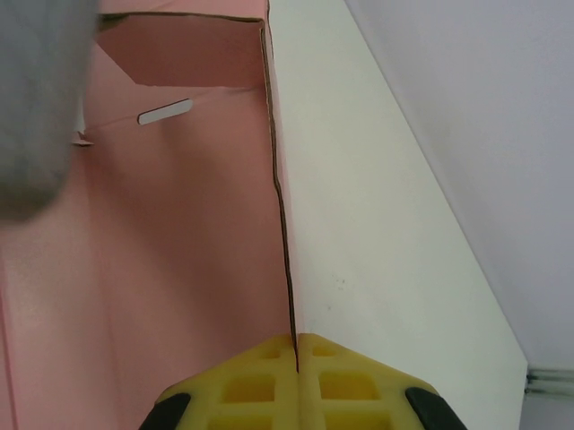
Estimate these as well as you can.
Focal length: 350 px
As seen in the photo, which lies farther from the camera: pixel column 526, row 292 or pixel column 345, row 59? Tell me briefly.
Pixel column 526, row 292 is the farther one.
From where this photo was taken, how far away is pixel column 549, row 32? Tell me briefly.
Approximately 35.2 cm.
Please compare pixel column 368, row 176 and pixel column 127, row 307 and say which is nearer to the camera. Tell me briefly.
Pixel column 127, row 307 sits closer.
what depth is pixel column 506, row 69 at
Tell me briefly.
Depth: 38.7 cm.
